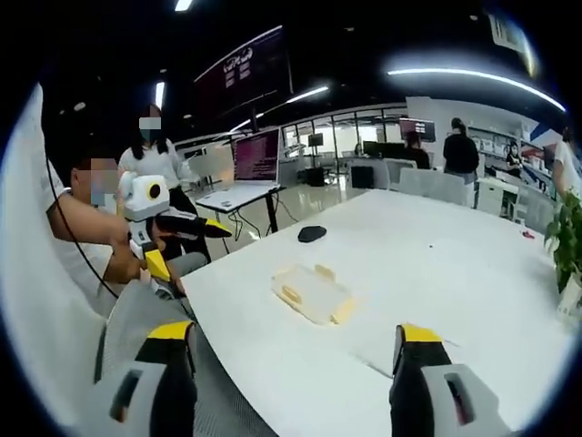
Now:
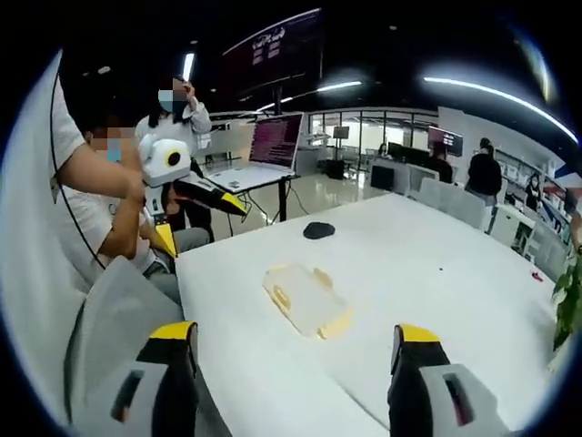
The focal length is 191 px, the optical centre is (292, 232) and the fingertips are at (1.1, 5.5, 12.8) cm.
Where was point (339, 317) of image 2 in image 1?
[346, 303]
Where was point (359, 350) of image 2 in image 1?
[371, 328]
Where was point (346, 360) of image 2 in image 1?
[361, 338]
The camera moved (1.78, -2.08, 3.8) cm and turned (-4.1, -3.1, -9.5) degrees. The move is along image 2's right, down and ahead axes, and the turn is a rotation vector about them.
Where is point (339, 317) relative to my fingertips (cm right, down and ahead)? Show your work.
Match in image 1: (346, 303)
Lens distortion: small
Corrected for the turn = (346, 303) rotated by (4.1, 3.1, 9.5) degrees = (344, 297)
Shift in y = 297 - 317 = -20 px
Pixels from centre = 297 - 232 = 65 px
Depth = (focal length * move down - pixels from centre * move ahead) / shift = (191 * (-2.08) - 65 * 3.8) / (-20) = (-397.28 - 247) / (-20) = -644.28 / (-20) = 32.2 cm
Right of the camera ~ 8.8 cm
Down from the camera ~ 15.8 cm
From the fingertips = (right, down, depth) - fingertips = (8.8, 15.8, 32.2) - (1.1, 5.5, 12.8) = (7.7, 10.3, 19.4) cm
Between the fingers? no
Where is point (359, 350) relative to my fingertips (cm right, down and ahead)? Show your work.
Match in image 1: (371, 328)
Lens distortion: too large to triangulate
Estimated depth ~ 25.0 cm
Right of the camera ~ 10.8 cm
Down from the camera ~ 19.0 cm
From the fingertips = (right, down, depth) - fingertips = (10.8, 19.0, 25.0) - (1.1, 5.5, 12.8) = (9.7, 13.5, 12.2) cm
Between the fingers? no
